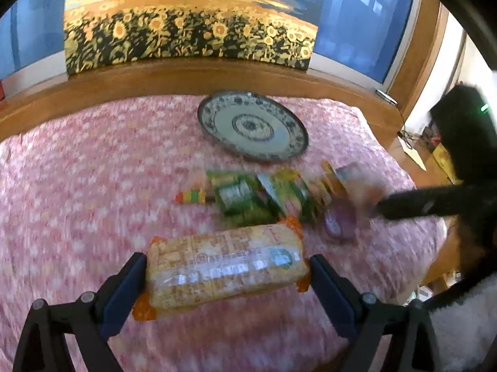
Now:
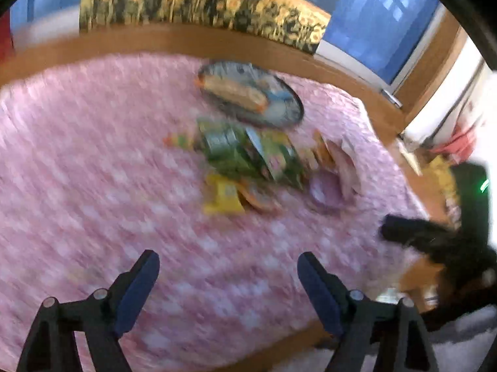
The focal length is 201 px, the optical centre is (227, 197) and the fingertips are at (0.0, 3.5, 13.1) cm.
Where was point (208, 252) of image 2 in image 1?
[237, 308]
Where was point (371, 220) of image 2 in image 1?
[387, 239]
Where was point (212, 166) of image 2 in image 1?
[228, 219]
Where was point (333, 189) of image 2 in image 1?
[348, 218]
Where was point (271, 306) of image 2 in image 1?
[302, 348]
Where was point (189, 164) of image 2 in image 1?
[204, 220]
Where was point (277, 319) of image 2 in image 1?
[308, 359]
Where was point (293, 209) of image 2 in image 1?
[311, 247]
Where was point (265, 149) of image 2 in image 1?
[279, 193]
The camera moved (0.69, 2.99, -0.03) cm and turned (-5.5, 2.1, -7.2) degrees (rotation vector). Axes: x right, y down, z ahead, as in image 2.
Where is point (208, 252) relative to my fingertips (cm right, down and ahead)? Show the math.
Same point in image 1: (237, 308)
Lens distortion: too large to triangulate
Depth: about 14.5 cm
Right of the camera = (x - centre x) * depth / focal length = (208 - 227) * 14.5 / 201 = -1.4 cm
Down from the camera = (y - centre y) * depth / focal length = (252 - 197) * 14.5 / 201 = 4.0 cm
From the fingertips = (right, down, depth) - fingertips = (-1.4, 4.0, 14.5) - (0.0, 3.5, 13.1) = (-1.4, 0.5, 1.4) cm
Between the fingers? maybe
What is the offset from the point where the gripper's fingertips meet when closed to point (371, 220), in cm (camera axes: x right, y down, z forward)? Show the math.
Same point in image 1: (387, 239)
Lens distortion: too large to triangulate
Depth: about 20.7 cm
Right of the camera: about 18.4 cm
Down from the camera: about 2.9 cm
From the fingertips = (right, down, depth) - fingertips = (18.4, 2.9, 20.7) - (0.0, 3.5, 13.1) = (18.4, -0.6, 7.6) cm
Between the fingers? no
